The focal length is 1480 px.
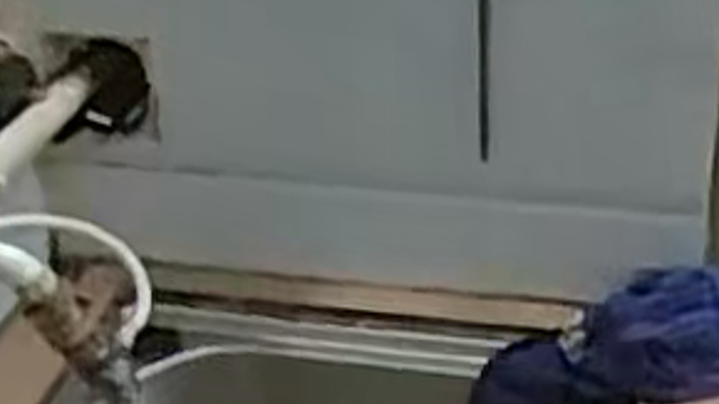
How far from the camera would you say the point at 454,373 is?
97.4cm

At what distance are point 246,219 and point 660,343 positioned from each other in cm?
30.3

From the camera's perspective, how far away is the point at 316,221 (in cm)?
103.5

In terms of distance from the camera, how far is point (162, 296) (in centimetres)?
104.9

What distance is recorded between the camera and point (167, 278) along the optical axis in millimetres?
1082

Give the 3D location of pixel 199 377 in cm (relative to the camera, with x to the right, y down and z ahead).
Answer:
(-10.7, 11.8, 99.4)

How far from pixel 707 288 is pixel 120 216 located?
0.411 m

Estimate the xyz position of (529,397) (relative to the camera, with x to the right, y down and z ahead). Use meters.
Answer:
(0.111, 0.128, 0.964)

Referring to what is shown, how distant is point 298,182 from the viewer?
3.353 feet

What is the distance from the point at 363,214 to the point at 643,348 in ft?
0.724

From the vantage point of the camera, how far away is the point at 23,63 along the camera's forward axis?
99.3 cm

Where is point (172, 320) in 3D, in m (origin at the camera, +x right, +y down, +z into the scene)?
(-0.129, 0.082, 1.024)

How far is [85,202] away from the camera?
1050 millimetres

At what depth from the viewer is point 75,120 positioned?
3.339 feet

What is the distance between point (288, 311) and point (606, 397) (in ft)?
0.738

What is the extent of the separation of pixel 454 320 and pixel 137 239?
24.5 cm

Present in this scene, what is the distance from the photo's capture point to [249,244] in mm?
1053

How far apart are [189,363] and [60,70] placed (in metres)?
0.215
